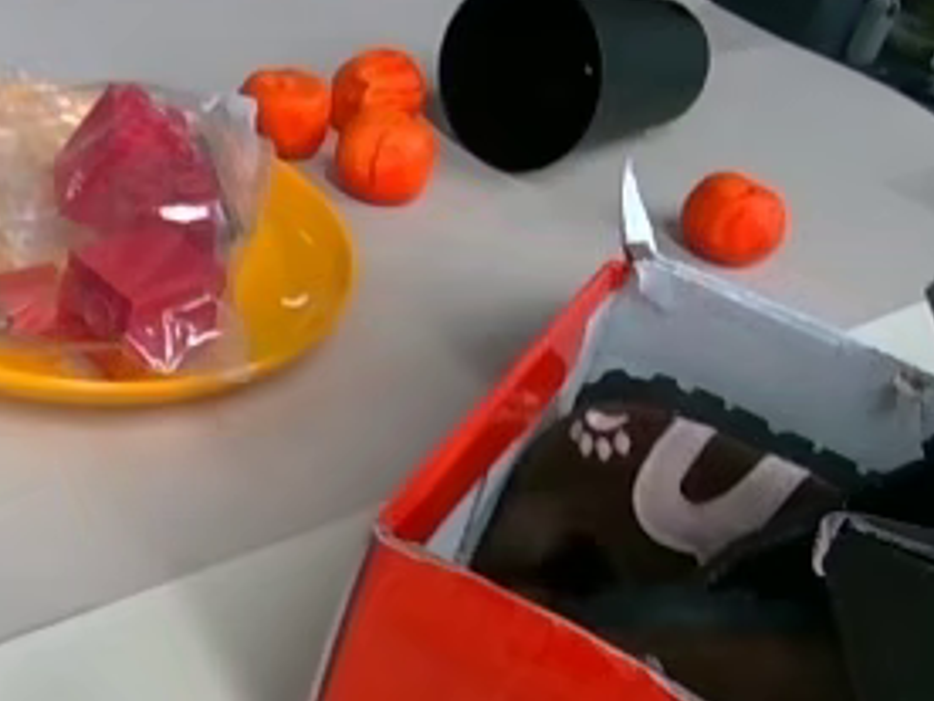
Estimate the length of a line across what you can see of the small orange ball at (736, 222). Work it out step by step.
Actual size ≈ 4.2 cm
Endpoints: (688, 198), (779, 244)
Size in pixels = √((779 - 688)² + (244 - 198)²) = 102 px
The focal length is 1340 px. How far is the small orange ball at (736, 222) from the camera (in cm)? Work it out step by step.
Depth = focal length · actual size / size in pixels = 1340 · 4.2 / 102 = 55.2 cm
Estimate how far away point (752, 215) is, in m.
0.55
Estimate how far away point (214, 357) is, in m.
0.39
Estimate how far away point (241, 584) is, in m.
0.35
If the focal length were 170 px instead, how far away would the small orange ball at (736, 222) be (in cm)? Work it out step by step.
Depth = focal length · actual size / size in pixels = 170 · 4.2 / 102 = 7.0 cm
